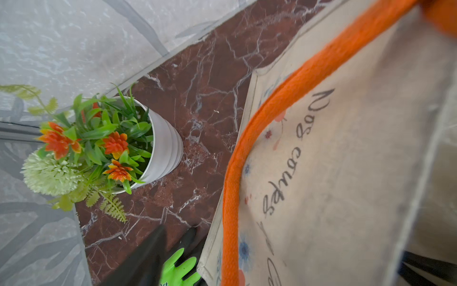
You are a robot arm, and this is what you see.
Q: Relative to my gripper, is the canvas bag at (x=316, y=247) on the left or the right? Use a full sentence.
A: To grasp the canvas bag at (x=316, y=247), the jaws have to slide right.
